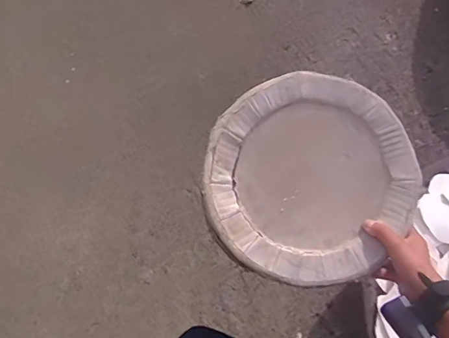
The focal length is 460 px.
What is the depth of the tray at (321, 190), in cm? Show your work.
Opposite edges: (202, 179), (421, 179)
Real span ≈ 30.5 cm
Span in the image = 421 − 202 = 219 px
Depth = focal length × real span / span in the image = 460 × 30.5 / 219 = 64.1 cm
